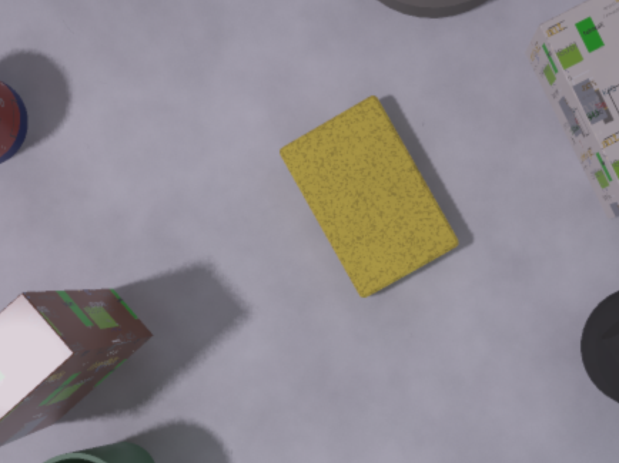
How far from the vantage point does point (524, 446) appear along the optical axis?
0.675m

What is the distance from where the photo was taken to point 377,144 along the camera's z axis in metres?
0.667

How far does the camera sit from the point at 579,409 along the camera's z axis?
0.673 m

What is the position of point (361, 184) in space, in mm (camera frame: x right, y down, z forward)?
(33, -29, 667)

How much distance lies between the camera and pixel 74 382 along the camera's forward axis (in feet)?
2.022

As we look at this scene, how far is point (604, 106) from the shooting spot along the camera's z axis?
60.5 centimetres

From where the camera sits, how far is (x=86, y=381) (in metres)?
0.646

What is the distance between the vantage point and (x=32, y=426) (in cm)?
63.8

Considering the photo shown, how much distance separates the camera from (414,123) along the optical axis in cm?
69.1

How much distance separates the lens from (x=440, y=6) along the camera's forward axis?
0.661 m
